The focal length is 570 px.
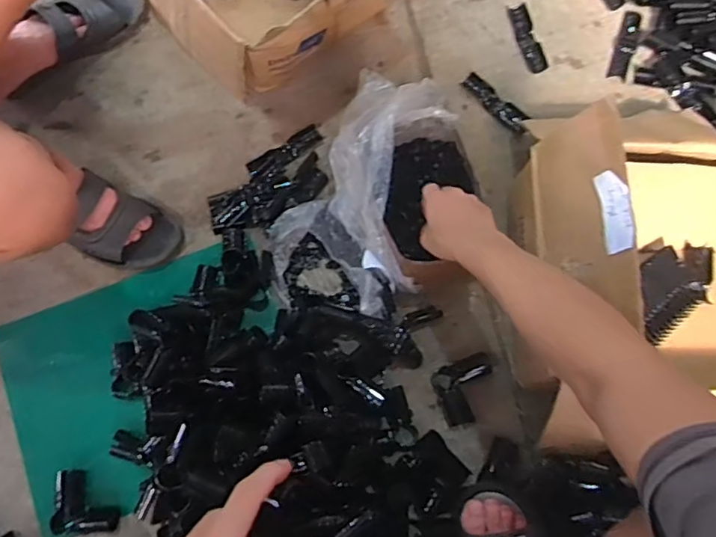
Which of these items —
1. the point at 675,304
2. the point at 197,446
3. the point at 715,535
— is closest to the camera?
the point at 715,535

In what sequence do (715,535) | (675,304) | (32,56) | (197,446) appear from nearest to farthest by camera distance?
(715,535) → (197,446) → (675,304) → (32,56)

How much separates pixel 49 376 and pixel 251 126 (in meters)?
0.488

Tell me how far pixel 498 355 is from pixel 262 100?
1.794 ft

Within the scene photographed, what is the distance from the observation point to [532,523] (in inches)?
28.48

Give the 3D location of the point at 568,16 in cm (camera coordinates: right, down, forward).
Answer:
(34.4, -41.4, 97.3)

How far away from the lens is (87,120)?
0.914 m

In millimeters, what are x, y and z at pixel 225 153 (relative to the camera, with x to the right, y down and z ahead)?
(-212, -183, 901)

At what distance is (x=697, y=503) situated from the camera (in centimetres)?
34.6

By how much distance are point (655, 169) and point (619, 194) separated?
0.844 ft

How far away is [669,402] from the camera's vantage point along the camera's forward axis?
1.405 feet

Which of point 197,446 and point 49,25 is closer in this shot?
point 197,446

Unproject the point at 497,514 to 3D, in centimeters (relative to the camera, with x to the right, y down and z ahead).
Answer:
(17.0, 30.4, 72.2)

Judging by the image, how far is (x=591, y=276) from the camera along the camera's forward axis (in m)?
0.665

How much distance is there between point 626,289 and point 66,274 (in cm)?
75.2

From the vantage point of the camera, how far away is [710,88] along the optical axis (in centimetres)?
96.5

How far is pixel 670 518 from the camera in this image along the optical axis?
0.361m

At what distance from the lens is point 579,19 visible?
97.1 centimetres

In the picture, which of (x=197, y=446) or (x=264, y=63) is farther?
(x=264, y=63)

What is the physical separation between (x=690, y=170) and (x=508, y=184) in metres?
0.237

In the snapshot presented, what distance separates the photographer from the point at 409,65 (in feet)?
3.132

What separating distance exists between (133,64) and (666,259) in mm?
855

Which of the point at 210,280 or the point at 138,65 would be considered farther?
the point at 138,65
